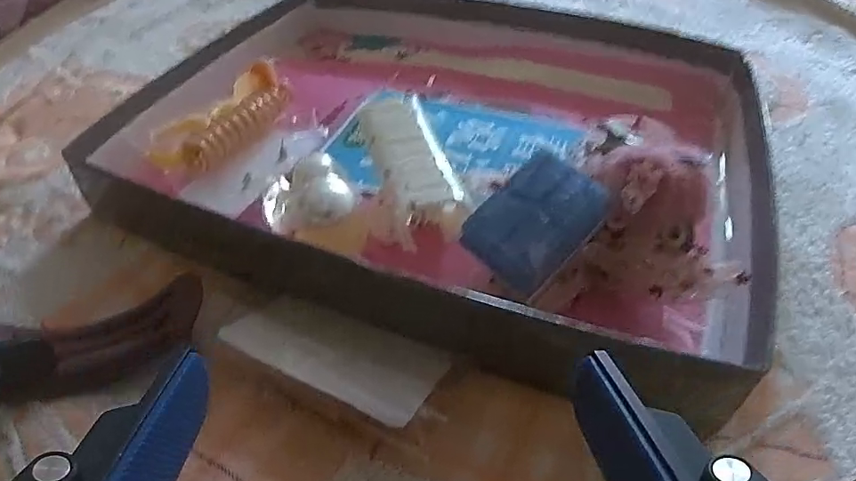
Estimate the small blue box's real width, not how big it looks in the image. (Unit: mm) Format: JSON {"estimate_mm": 43}
Estimate the distance from the camera to the small blue box. (Unit: mm) Format: JSON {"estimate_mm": 165}
